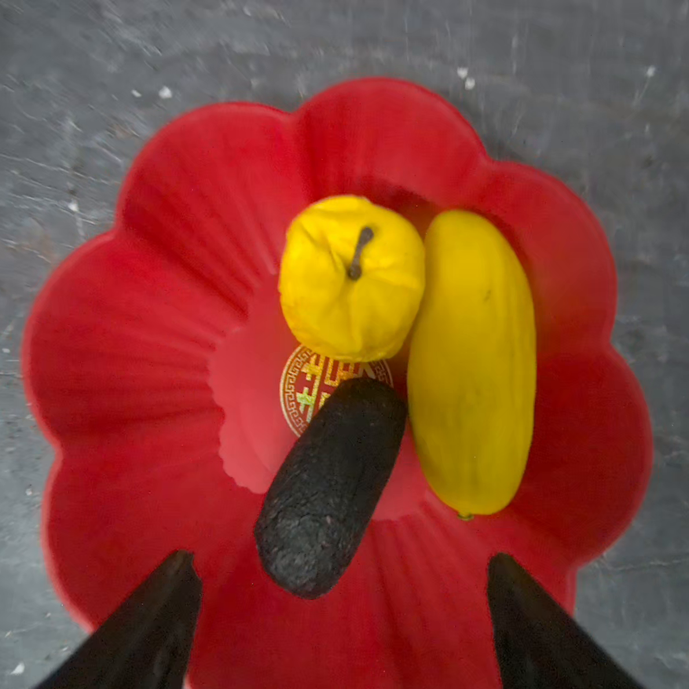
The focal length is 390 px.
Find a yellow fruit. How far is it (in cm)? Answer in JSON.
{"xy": [472, 351], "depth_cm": 15.4}
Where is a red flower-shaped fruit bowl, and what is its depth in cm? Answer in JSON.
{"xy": [167, 370], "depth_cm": 18.6}
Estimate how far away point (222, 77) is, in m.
0.22
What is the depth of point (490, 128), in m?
0.22
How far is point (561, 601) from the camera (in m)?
0.15
